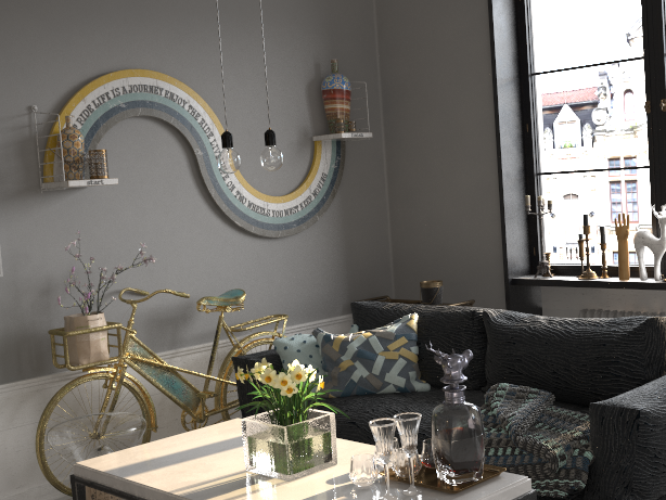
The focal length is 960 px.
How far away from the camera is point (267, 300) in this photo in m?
5.61

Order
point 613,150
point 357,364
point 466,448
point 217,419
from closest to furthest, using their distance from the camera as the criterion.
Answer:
1. point 466,448
2. point 357,364
3. point 217,419
4. point 613,150

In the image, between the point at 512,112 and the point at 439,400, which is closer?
the point at 439,400

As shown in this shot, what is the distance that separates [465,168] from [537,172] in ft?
1.42

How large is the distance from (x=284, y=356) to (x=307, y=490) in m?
1.92

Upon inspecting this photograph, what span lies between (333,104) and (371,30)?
726mm

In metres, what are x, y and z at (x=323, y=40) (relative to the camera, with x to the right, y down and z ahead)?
(-0.05, -1.29, 5.90)

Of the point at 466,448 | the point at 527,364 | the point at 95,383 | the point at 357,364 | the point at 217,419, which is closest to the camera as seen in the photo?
the point at 466,448

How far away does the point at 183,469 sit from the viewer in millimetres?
3219

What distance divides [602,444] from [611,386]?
1.94 feet

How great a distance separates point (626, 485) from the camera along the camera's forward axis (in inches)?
129

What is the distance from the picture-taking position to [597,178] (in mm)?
40099

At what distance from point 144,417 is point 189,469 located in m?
1.69

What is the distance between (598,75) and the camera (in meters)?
39.6

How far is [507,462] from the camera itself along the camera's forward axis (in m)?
3.52

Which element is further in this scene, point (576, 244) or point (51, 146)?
point (576, 244)

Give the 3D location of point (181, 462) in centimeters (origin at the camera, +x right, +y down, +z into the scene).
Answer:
(-51, 72, 330)

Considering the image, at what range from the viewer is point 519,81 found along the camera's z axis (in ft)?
18.5

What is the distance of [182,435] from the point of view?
3.67m

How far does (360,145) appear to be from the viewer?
611cm

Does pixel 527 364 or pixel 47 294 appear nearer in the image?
pixel 527 364

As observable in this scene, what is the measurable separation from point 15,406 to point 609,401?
2.77 m

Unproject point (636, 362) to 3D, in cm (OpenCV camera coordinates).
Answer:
(123, 46, 384)
